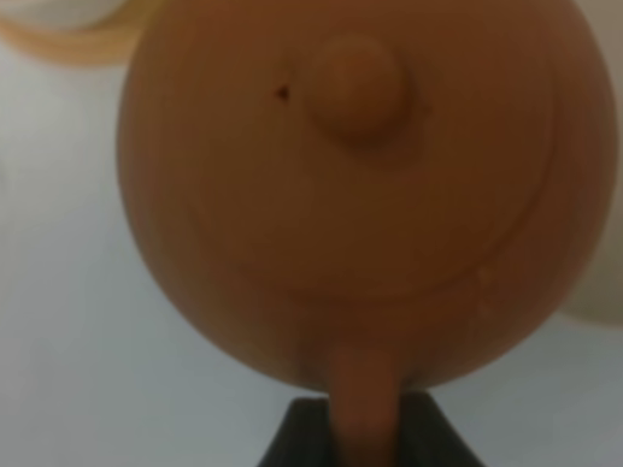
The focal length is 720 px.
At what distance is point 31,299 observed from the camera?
0.233 metres

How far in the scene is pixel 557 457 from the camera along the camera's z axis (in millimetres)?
234

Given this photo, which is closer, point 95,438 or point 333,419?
point 333,419

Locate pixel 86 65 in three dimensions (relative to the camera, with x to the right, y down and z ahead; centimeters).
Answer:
(-6.7, -5.0, 22.1)

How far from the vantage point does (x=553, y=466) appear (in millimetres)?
234

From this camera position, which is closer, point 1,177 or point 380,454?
point 380,454

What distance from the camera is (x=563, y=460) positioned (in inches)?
9.22

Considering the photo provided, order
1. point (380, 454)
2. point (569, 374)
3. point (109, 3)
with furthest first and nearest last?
point (569, 374) > point (109, 3) > point (380, 454)

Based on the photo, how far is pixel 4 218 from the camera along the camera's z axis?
23.0 cm

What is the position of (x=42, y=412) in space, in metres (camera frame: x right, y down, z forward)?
(-0.086, 0.058, 0.236)

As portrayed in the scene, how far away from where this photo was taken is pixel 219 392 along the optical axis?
235mm

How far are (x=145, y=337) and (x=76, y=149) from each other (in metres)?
0.063

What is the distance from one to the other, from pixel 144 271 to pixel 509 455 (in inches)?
5.18

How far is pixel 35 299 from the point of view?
233 mm

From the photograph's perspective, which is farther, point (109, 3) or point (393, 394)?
point (109, 3)

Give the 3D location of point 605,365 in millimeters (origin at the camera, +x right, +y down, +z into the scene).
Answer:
(94, 42, 231)

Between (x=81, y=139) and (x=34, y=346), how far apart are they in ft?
0.222

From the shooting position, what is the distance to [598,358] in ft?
0.756

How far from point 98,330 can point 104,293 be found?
0.012 metres

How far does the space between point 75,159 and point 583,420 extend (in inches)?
7.12

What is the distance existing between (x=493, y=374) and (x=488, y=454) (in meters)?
0.026

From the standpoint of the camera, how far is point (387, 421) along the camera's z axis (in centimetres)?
10.1

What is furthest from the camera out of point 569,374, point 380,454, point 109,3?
point 569,374
